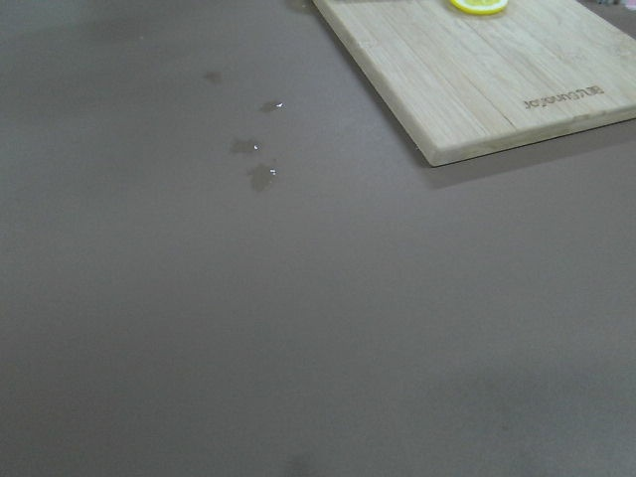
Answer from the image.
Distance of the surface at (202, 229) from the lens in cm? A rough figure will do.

29 cm.

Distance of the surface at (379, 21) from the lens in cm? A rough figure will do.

42 cm.

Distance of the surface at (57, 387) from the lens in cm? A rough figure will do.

22 cm.

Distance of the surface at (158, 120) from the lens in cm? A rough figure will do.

36 cm.

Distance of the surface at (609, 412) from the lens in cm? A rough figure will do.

22 cm.

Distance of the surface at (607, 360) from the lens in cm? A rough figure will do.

23 cm.

